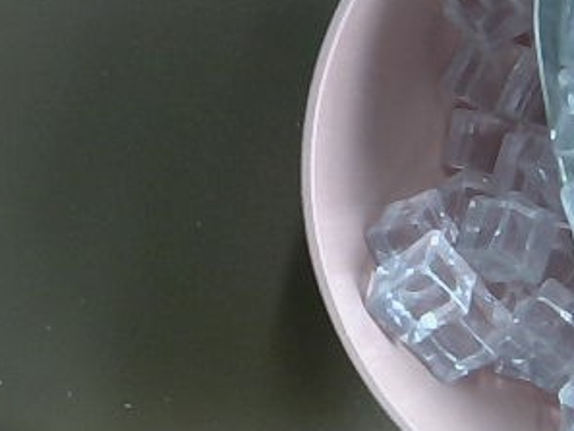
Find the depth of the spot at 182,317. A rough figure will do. 344 millimetres
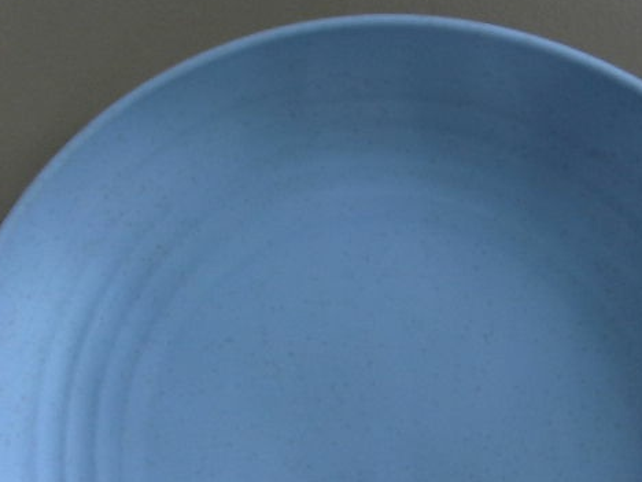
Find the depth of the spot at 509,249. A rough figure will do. 160 millimetres
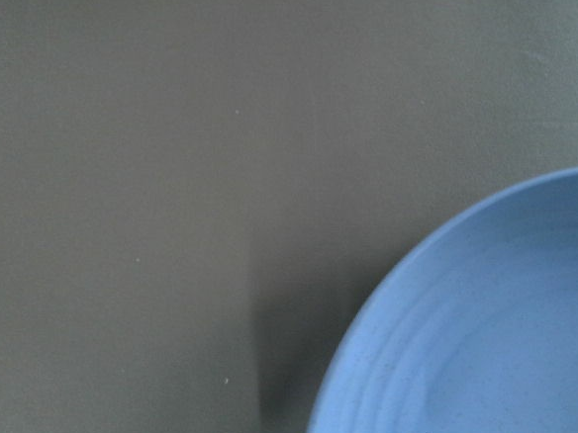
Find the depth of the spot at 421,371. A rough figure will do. 170 millimetres
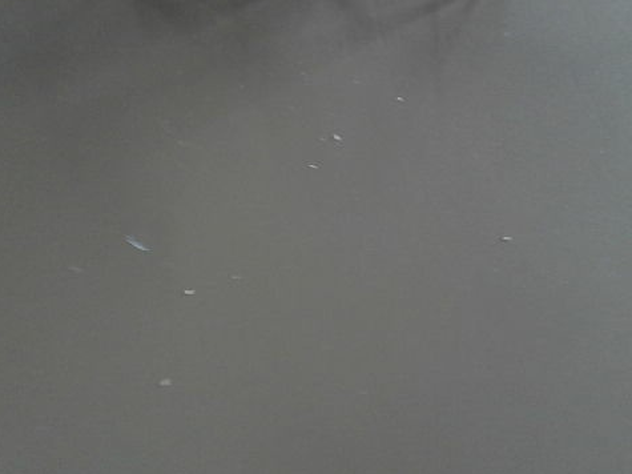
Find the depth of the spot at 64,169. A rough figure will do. 281 millimetres
